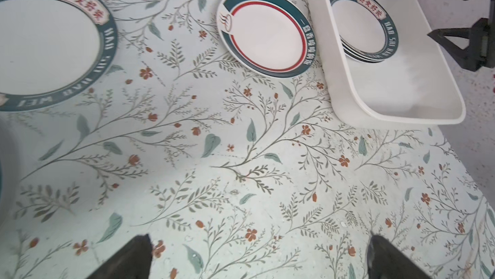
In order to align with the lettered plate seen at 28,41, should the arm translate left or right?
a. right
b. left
b.

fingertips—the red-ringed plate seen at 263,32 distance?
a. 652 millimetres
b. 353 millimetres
b.

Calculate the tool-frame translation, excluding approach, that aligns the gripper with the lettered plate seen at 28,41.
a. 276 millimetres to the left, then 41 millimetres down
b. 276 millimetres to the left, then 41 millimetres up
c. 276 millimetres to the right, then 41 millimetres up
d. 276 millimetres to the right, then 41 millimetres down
b.

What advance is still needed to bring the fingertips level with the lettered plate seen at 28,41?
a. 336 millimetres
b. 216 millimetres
b.

